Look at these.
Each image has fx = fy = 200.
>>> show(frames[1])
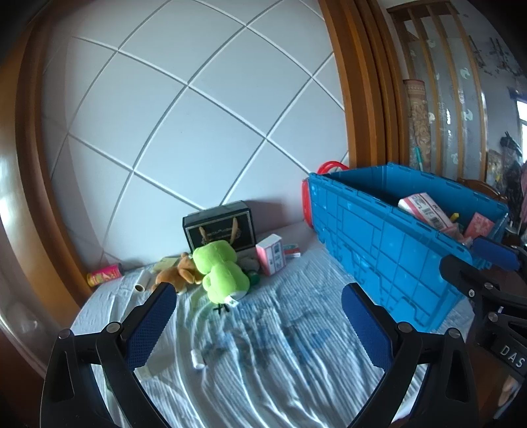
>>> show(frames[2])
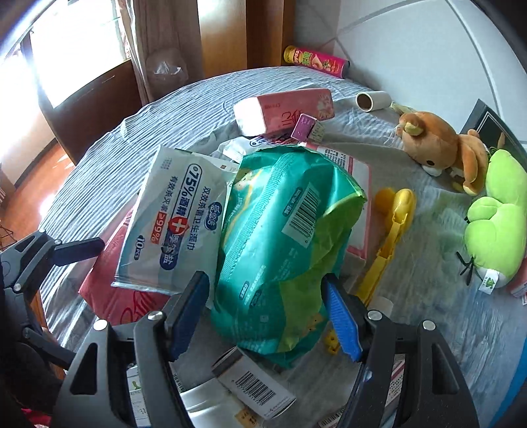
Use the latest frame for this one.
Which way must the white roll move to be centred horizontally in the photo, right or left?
left

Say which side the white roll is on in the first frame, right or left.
left

